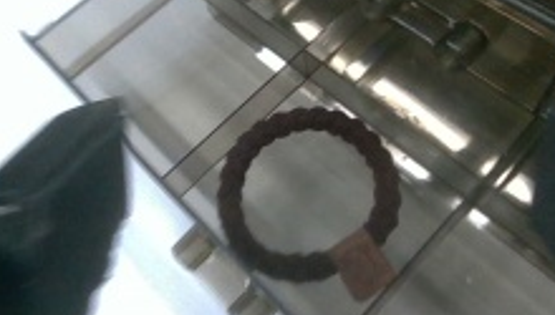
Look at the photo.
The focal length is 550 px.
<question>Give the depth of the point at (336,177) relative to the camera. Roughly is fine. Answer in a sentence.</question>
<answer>Judging by eye, the point at (336,177) is 22 cm from the camera.</answer>
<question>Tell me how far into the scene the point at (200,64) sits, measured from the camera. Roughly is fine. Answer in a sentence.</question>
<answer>The camera is separated from the point at (200,64) by 25 cm.</answer>
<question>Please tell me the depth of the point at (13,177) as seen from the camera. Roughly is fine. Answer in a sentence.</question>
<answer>Measured from the camera, the point at (13,177) is 7 cm away.</answer>
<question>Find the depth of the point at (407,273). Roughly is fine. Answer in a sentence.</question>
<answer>The point at (407,273) sits 20 cm from the camera.</answer>
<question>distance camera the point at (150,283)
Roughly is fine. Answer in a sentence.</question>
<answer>The point at (150,283) has a depth from the camera of 21 cm.</answer>
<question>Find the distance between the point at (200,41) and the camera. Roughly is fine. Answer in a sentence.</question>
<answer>The point at (200,41) is at a depth of 26 cm.</answer>
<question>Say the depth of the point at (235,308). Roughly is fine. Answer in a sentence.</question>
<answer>The z-distance from the camera to the point at (235,308) is 15 cm.</answer>
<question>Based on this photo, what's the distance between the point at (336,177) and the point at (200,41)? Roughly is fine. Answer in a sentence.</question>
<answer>The point at (336,177) and the point at (200,41) sit about 10 cm from each other.</answer>
